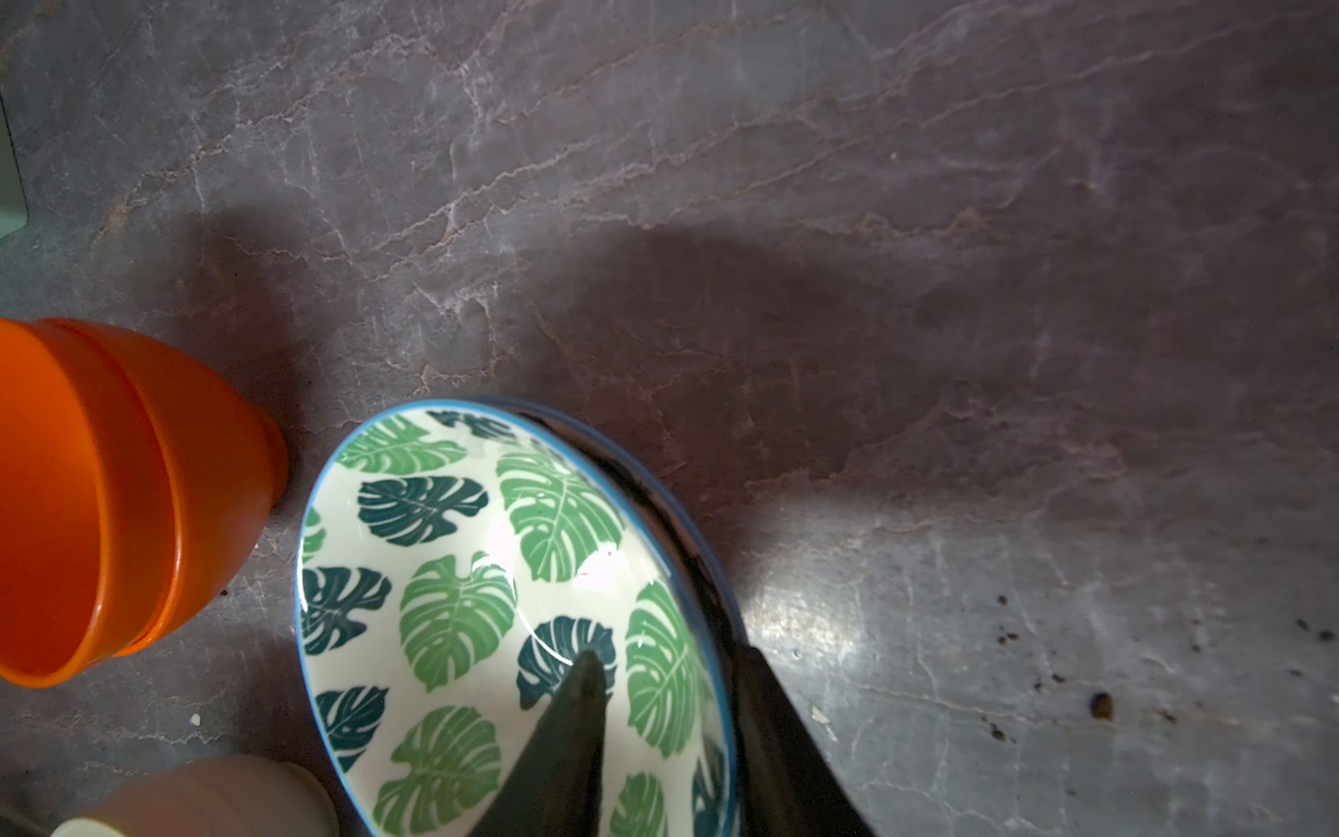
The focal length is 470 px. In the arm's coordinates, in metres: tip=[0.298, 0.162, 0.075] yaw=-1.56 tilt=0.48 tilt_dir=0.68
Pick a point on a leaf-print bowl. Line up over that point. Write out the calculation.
Leaf-print bowl: at (481, 559)
Where the gripper would land: (723, 557)
Gap right in the image ≈ -0.076 m
Gap up in the image ≈ -0.002 m
Image right, in the arm's axes = (cos(yaw), sin(yaw)) = (cos(-1.56), sin(-1.56)) = (0.011, -1.000)
Image up, in the arm's axes = (-sin(yaw), cos(yaw)) = (1.000, 0.011)
Move = gap right × image right + gap up × image up = -0.076 × (0.011, -1.000) + (-0.002) × (1.000, 0.011) = (-0.003, 0.076) m
Goal = tip + move = (0.298, 0.162) + (-0.003, 0.076) = (0.295, 0.238) m
Distance to move = √((-0.003)² + 0.076²) = 0.076 m
Lined up to begin with (within 0.02 m)? 0.076 ≥ 0.02, so no
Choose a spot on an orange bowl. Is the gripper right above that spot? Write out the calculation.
Orange bowl: at (109, 556)
Where the gripper would land: (723, 557)
Gap right in the image ≈ -0.163 m
Gap up in the image ≈ 0.007 m
Image right, in the arm's axes = (cos(yaw), sin(yaw)) = (cos(-1.56), sin(-1.56)) = (0.011, -1.000)
Image up, in the arm's axes = (-sin(yaw), cos(yaw)) = (1.000, 0.011)
Move = gap right × image right + gap up × image up = -0.163 × (0.011, -1.000) + 0.007 × (1.000, 0.011) = (0.005, 0.163) m
Goal = tip + move = (0.298, 0.162) + (0.005, 0.163) = (0.303, 0.325) m
Distance to move = √(0.005² + 0.163²) = 0.163 m
Lined up (within 0.02 m)? 0.163 ≥ 0.02, so no
